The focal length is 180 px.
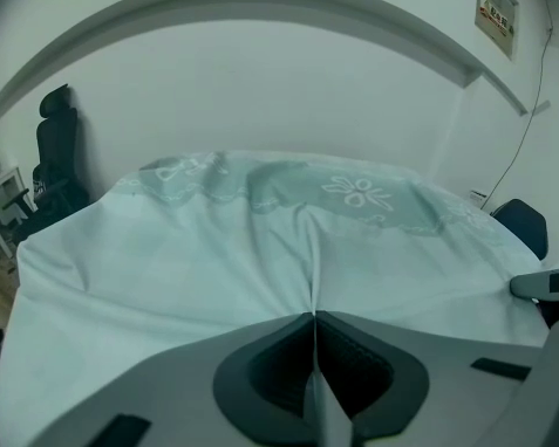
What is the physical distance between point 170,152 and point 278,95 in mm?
642

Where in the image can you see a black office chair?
[54,153]

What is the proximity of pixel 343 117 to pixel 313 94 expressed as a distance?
0.627 feet

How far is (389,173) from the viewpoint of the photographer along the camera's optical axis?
0.46 meters

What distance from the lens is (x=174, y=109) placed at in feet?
2.49

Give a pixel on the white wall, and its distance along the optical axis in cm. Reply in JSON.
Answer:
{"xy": [284, 71], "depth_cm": 67.2}

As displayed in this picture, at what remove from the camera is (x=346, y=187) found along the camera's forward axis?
0.32 metres

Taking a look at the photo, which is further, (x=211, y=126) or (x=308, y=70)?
(x=211, y=126)

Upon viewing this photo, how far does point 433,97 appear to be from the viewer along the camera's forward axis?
2.112ft

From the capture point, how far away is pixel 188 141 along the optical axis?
0.86 meters

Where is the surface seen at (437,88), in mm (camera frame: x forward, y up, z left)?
(607, 784, -849)

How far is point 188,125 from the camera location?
0.81 meters

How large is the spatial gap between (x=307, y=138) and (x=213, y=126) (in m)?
0.48

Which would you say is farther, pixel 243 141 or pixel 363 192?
pixel 243 141

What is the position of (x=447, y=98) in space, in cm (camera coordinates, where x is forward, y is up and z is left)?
(62.6, 75.6, -94.2)

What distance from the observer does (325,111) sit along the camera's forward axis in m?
0.77

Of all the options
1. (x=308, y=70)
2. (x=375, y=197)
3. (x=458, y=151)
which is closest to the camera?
(x=375, y=197)

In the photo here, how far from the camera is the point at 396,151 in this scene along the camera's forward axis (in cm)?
84.8

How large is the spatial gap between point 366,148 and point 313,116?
33.7 centimetres
